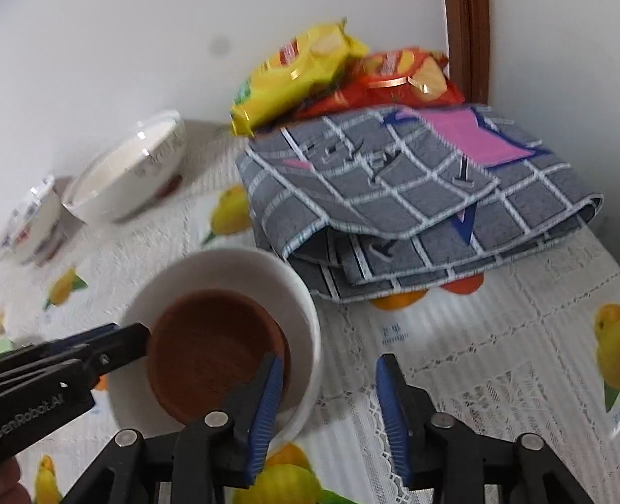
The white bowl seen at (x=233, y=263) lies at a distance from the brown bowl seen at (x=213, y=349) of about 0.049 m.
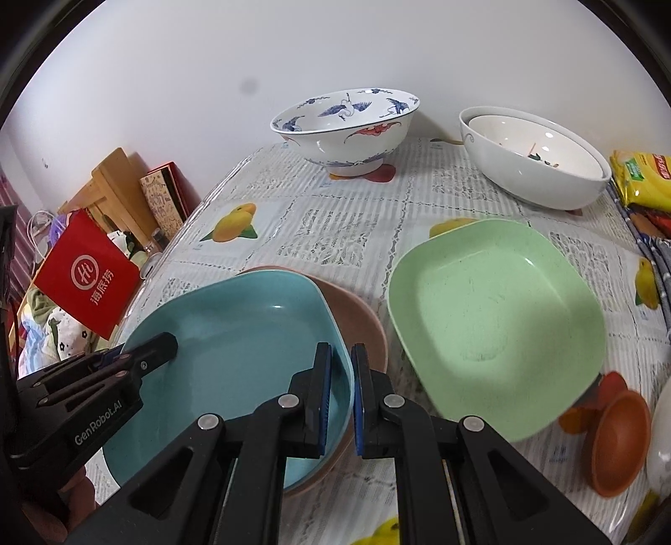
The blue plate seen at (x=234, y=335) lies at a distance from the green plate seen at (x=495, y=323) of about 0.180 m.
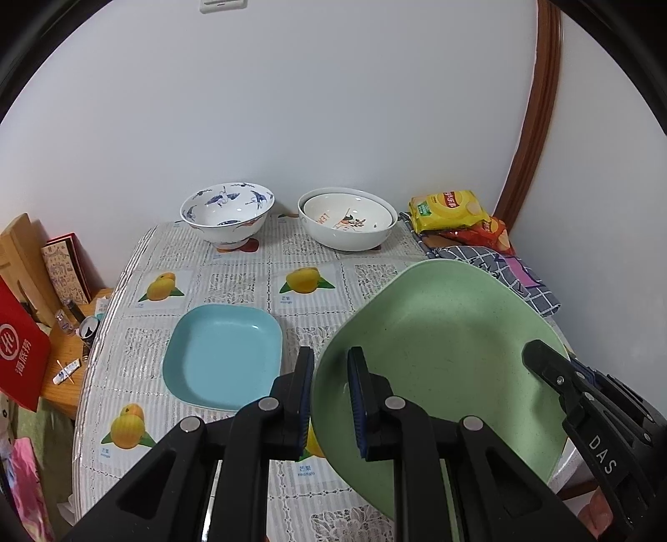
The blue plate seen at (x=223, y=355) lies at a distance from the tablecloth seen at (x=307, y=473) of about 0.174 m.
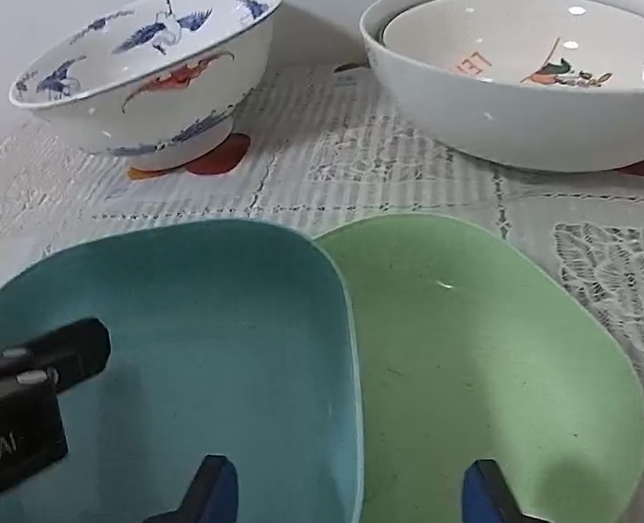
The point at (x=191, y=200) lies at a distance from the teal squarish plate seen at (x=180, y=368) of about 0.149 m.
